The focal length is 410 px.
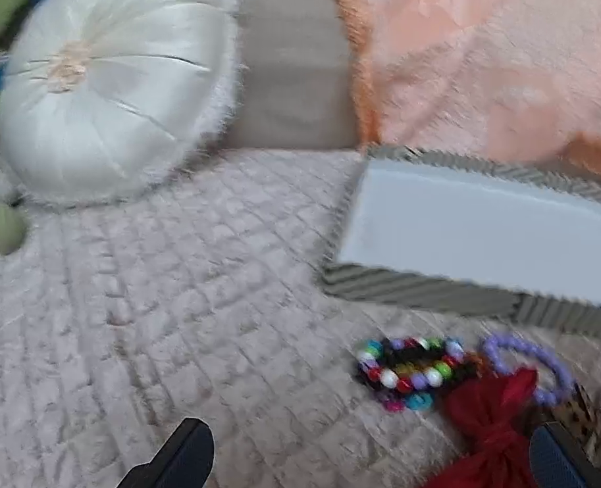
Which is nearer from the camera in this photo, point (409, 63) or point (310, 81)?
point (409, 63)

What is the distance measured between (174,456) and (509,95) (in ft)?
1.78

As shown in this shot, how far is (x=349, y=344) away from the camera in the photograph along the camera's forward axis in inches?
11.02

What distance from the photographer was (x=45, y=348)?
0.30 metres

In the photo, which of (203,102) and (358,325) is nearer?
(358,325)

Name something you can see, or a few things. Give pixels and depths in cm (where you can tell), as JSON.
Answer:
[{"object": "multicoloured bead bracelet", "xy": [409, 369]}, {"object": "red bow", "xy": [485, 475], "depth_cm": 16.3}]

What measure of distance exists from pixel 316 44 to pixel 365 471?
52.7cm

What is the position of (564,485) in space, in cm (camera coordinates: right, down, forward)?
(6.2, 5.6, 6.9)

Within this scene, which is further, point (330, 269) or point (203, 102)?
point (203, 102)

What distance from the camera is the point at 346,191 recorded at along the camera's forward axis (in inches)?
17.99

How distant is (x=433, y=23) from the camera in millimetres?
439

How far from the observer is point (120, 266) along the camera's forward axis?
14.72 inches

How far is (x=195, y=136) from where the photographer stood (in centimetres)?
46.9

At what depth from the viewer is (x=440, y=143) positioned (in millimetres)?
517

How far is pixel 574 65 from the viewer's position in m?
0.41

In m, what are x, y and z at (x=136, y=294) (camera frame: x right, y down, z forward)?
(-0.147, 0.039, 0.340)

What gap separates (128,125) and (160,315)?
250 millimetres

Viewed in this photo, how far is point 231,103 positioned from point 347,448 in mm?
409
